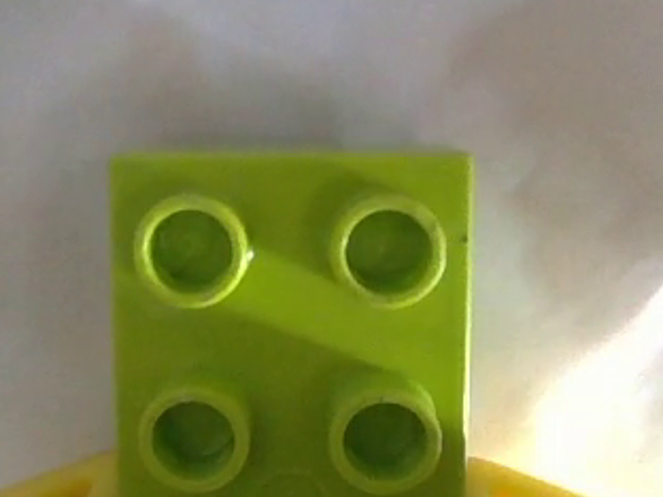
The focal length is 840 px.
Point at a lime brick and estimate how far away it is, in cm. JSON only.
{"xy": [290, 285], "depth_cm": 7.3}
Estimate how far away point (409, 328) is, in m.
0.074
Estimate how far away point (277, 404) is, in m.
0.074
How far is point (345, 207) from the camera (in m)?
0.073
